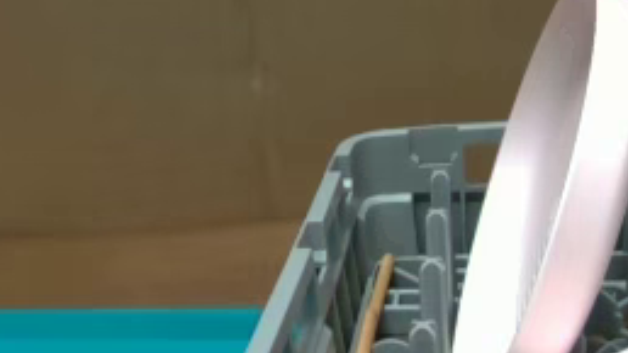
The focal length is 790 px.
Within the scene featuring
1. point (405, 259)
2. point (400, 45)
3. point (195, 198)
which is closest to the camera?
point (405, 259)

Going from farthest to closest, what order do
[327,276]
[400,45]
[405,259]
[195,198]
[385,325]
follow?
[195,198]
[400,45]
[405,259]
[385,325]
[327,276]

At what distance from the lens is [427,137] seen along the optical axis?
19.06 inches

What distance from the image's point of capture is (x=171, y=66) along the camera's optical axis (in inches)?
23.98

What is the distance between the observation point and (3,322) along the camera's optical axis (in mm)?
504

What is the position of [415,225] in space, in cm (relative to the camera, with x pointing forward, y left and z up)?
(49.1, -6.1, -3.1)

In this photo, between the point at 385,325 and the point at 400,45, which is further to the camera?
the point at 400,45

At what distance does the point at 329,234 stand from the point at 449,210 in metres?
0.10

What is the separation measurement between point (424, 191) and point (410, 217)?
0.02 meters

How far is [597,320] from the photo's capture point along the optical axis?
40.7cm

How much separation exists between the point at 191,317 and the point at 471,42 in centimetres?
27.4

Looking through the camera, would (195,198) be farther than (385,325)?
Yes

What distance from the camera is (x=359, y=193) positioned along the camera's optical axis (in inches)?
19.18

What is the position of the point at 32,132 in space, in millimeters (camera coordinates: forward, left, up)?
(644, 234, 36)

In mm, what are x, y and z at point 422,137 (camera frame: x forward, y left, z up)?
(484, -63, 22)

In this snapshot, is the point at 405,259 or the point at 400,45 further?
the point at 400,45

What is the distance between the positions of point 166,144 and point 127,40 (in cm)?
8.6

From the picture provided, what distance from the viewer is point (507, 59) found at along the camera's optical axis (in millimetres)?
575

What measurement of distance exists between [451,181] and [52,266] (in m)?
0.32

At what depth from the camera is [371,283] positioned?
0.48 metres

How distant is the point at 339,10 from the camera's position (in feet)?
1.90

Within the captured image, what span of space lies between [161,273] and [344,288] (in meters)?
0.20

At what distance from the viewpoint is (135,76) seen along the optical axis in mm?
615
